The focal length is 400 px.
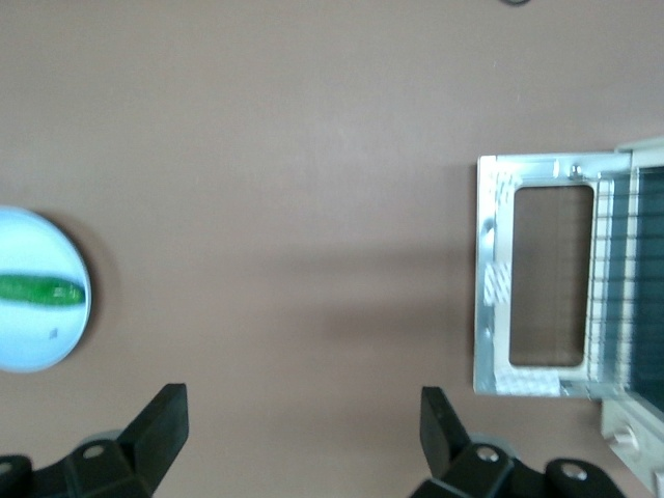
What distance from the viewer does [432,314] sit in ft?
1.740

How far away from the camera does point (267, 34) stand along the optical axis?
0.501 m

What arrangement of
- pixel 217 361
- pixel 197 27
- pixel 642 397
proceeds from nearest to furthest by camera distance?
pixel 642 397, pixel 197 27, pixel 217 361

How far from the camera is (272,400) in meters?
0.564

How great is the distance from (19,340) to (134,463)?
24.56 inches

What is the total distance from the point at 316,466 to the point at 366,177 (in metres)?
0.413

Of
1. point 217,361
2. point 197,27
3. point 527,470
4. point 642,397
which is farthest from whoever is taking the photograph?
point 217,361

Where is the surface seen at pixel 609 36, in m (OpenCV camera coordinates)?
(0.323, -0.252, 0.468)

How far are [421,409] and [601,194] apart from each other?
1.446ft

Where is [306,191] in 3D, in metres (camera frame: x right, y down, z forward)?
(-0.039, -0.076, 0.521)

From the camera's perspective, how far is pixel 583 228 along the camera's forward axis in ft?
1.645

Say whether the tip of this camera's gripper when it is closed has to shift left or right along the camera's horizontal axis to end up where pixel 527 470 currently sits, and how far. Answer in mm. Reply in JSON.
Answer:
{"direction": "right", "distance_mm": 56}

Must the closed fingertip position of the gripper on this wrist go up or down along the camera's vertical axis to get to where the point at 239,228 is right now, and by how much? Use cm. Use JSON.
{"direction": "up", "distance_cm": 8.1}

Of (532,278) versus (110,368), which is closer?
(532,278)

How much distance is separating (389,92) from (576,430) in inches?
20.13

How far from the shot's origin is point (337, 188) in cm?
51.8

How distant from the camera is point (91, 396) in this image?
1.926 feet

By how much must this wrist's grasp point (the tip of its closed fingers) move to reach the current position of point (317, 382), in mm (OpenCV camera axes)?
(-16, 131, 399)

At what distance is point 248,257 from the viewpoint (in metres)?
0.539

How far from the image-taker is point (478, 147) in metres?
0.499

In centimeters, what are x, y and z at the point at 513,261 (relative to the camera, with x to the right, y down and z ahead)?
(22.8, 1.6, 51.4)

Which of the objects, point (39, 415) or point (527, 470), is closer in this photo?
point (527, 470)

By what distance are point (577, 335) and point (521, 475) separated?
50.8 cm

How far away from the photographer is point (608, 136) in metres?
0.483

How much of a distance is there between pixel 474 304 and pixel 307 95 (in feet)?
1.134

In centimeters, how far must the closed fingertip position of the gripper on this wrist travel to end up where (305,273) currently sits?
38.3

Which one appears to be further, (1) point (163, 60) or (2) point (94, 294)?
(2) point (94, 294)
